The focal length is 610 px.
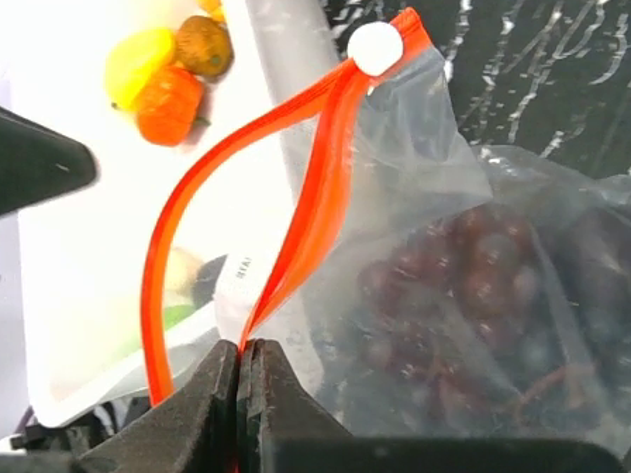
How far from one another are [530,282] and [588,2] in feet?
0.557

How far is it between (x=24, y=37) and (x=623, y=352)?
59.9 cm

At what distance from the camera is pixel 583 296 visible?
33.6 cm

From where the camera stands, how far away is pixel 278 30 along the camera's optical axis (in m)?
0.399

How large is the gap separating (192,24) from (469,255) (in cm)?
37.5

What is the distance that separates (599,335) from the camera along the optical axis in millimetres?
328

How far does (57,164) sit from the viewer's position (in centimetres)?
22.3

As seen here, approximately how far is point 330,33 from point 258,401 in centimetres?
45.2

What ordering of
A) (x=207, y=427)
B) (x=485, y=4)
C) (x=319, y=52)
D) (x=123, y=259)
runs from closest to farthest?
(x=207, y=427) < (x=485, y=4) < (x=319, y=52) < (x=123, y=259)

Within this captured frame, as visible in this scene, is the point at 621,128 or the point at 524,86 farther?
the point at 524,86

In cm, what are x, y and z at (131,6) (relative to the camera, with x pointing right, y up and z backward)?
(-18.6, 23.1, -62.0)

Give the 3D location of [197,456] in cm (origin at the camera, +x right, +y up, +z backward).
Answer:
(-1.6, -3.0, -7.9)

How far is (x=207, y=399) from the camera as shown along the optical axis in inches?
3.99

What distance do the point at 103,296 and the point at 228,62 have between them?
10.05 inches

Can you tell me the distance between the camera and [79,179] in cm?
22.6

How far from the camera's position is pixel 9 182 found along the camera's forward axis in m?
0.227

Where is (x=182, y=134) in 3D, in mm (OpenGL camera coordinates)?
(-132, 100, -601)

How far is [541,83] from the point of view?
1.267 feet

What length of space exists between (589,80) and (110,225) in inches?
16.93

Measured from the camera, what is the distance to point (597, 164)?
354 mm

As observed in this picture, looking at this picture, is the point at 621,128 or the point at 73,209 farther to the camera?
the point at 73,209

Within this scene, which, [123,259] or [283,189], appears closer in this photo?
[283,189]

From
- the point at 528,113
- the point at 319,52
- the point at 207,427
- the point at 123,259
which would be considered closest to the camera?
the point at 207,427
